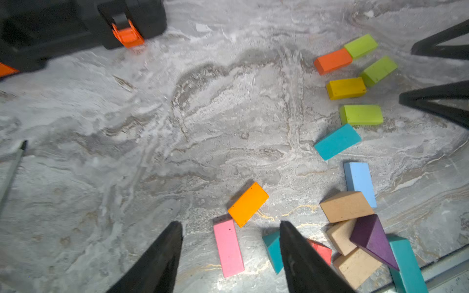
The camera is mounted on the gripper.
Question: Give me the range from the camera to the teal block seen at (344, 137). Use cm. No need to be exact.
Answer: 25 centimeters

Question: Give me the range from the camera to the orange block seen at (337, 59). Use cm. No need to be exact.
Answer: 30 centimeters

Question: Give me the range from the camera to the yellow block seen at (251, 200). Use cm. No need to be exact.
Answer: 24 centimeters

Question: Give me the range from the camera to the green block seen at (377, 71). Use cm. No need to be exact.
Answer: 29 centimeters

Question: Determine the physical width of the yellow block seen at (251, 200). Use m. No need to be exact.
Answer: 0.03 meters

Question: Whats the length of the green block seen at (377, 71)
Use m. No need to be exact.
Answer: 0.06 meters

